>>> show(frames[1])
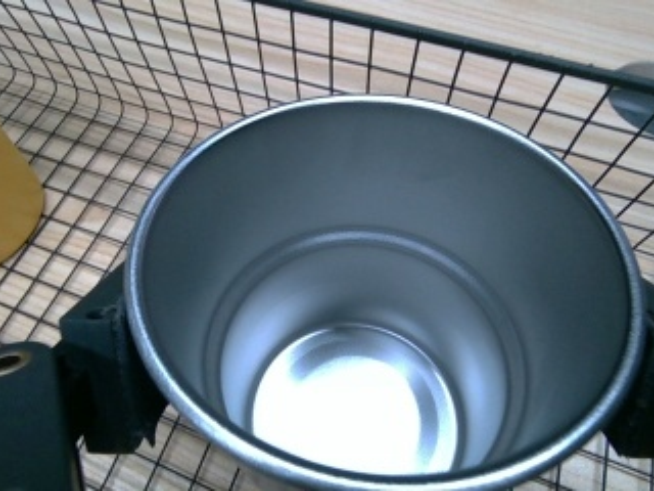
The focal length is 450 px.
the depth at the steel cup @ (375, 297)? 4 inches.
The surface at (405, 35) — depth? 5 inches.
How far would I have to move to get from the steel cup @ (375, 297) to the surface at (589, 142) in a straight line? 6 inches.
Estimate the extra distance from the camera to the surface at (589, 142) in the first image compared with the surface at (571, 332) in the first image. 5 inches.
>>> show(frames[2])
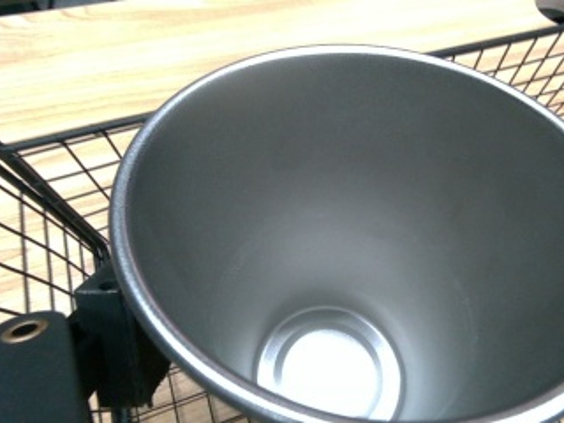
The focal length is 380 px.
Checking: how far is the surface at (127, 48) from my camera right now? 10 inches.
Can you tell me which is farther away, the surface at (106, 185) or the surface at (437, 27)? The surface at (437, 27).
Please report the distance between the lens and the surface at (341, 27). 10 inches.
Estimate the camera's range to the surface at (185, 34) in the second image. 10 inches.
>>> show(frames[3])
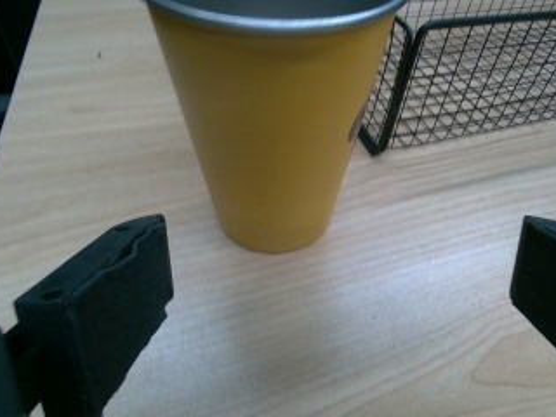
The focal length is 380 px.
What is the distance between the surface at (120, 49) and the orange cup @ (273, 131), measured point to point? 10 inches.
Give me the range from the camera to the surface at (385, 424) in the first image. 4 inches.
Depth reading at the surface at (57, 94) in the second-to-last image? 9 inches.
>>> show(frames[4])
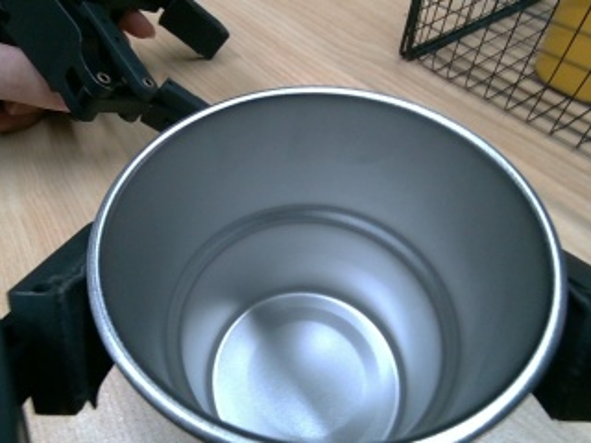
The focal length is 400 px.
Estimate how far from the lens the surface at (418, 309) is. 4 inches.
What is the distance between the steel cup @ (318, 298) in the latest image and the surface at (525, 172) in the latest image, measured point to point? 5 inches.
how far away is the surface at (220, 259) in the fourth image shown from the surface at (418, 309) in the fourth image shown 2 inches.
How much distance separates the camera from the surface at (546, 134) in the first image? 8 inches.
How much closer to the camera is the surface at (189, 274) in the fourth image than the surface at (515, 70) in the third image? 8 inches.
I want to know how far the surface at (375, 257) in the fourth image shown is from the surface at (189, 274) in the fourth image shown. 2 inches.
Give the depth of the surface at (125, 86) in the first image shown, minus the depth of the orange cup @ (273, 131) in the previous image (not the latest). 4 inches.
